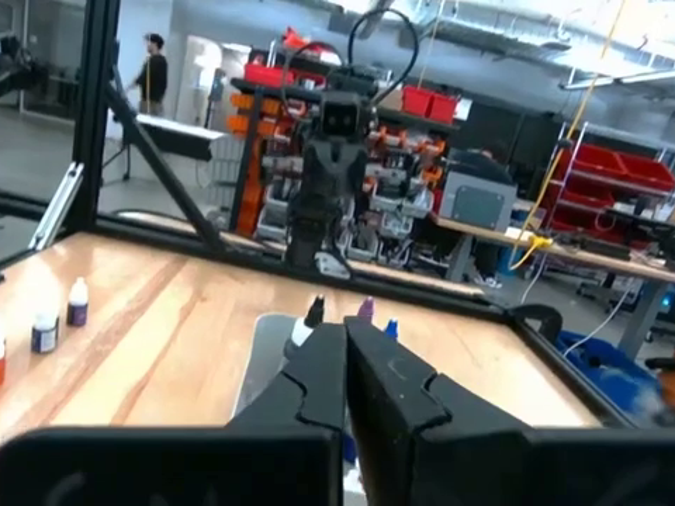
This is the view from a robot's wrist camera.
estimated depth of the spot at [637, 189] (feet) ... 12
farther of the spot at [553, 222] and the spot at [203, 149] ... spot at [553, 222]
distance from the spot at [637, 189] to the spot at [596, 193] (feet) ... 1
